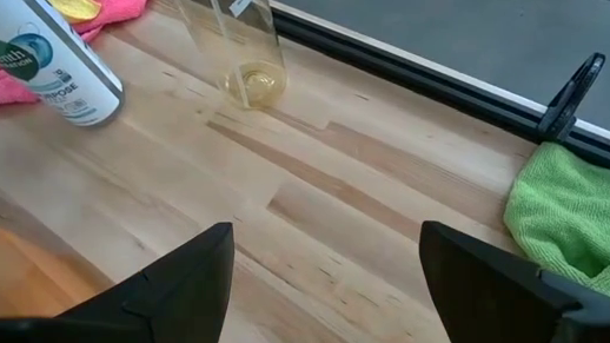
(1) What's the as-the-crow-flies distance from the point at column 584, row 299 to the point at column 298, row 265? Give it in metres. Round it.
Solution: 0.30 metres
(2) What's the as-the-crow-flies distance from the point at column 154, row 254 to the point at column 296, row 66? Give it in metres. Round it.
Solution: 0.25 metres
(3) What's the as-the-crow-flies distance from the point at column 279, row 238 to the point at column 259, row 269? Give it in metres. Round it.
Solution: 0.03 metres
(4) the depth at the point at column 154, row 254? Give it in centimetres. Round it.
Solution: 37 centimetres
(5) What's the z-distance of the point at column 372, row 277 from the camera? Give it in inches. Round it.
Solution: 13 inches
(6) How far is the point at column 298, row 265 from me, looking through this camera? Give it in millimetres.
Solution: 349 millimetres
